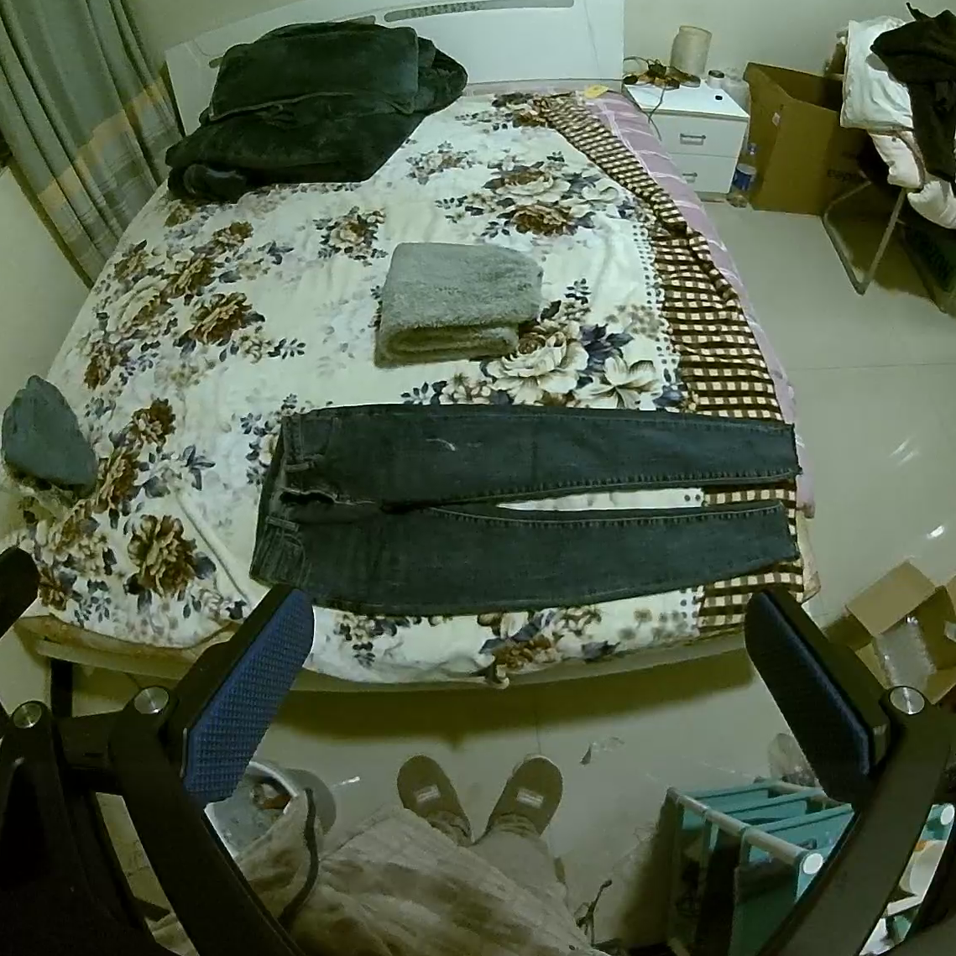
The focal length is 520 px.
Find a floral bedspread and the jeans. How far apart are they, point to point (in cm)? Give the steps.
Floral bedspread: at (222, 321), depth ≈ 98.4 cm
Jeans: at (385, 514), depth ≈ 78.1 cm
Difference across the image ≈ 59.4 cm
Depth difference = 98.4 − 78.1 = 20.3 cm
Total distance = √(difference across the image² + depth difference²) = √(59.4² + 20.3²) = 62.8 cm
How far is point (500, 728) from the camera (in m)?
1.021
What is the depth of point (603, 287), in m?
1.000
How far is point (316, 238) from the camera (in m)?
1.114
